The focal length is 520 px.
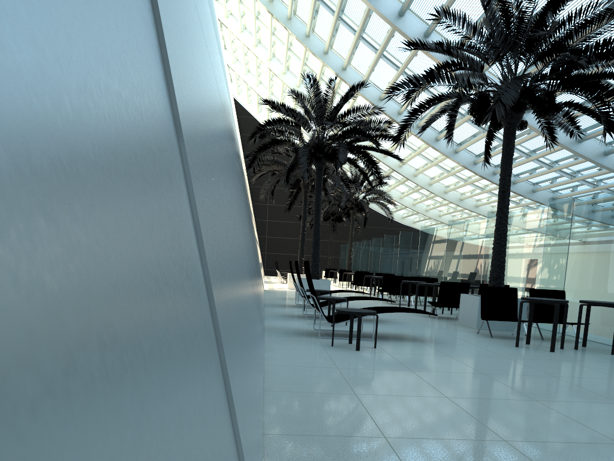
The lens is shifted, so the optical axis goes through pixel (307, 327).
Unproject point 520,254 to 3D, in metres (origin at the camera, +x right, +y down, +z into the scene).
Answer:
(5.02, -1.73, 12.30)

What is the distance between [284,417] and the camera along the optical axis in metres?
3.76

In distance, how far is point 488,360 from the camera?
6739mm

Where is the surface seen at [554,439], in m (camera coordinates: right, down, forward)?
(1.71, 0.77, 3.61)

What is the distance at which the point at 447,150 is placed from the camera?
22.0 meters

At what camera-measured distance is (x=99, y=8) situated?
0.97 metres

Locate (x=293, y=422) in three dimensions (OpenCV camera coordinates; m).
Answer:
(-0.09, 0.66, 3.64)

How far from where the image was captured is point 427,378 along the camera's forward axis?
17.7 feet

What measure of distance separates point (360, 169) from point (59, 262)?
56.6 ft

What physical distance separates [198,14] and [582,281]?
27.1ft

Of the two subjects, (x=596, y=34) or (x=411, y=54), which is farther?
(x=411, y=54)

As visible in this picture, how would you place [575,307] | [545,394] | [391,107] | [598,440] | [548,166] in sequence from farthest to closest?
[391,107] > [548,166] > [575,307] > [545,394] > [598,440]

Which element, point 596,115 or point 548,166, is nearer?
point 596,115

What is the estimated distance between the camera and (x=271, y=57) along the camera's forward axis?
1042 inches

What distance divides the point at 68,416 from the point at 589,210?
1097 cm

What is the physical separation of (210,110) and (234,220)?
41.0 inches

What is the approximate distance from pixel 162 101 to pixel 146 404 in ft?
3.71

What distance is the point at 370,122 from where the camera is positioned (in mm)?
14985

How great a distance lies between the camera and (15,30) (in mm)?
563

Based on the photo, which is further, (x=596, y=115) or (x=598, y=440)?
(x=596, y=115)

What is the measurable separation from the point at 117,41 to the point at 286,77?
28.5m

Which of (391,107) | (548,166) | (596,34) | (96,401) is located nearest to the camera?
(96,401)

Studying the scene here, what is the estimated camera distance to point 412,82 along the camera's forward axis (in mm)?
10214
